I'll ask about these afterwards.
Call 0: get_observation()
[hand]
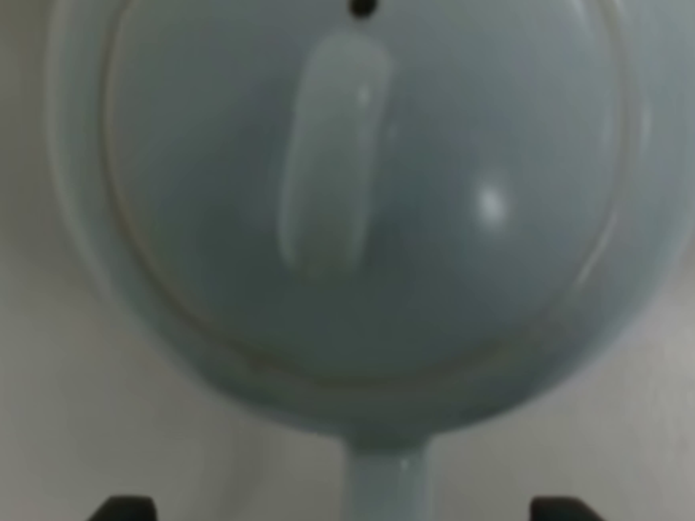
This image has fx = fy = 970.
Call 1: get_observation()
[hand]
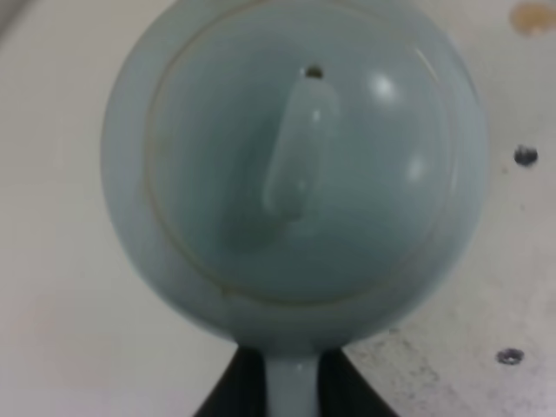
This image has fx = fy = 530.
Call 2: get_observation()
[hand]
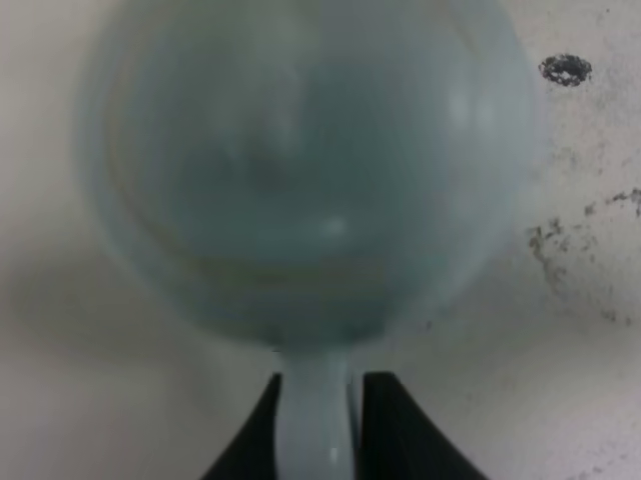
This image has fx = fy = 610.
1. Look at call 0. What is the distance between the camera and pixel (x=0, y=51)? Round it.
approx. 16 cm
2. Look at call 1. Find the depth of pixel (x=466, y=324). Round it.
approx. 25 cm
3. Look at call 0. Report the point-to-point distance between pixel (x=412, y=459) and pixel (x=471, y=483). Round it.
approx. 1 cm
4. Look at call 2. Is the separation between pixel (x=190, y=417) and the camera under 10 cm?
no
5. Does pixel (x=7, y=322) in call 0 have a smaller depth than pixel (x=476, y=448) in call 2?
no
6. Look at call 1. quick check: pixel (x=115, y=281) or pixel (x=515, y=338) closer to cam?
pixel (x=515, y=338)
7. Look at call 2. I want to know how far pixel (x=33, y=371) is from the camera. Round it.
approx. 16 cm
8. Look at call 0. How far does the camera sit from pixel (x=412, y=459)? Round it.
approx. 17 cm
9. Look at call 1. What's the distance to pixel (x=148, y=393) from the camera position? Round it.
approx. 31 cm
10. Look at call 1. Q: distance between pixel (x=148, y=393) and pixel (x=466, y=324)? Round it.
approx. 18 cm
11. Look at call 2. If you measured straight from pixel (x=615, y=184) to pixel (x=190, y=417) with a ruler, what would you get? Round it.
approx. 12 cm
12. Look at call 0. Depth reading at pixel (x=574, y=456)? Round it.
approx. 17 cm
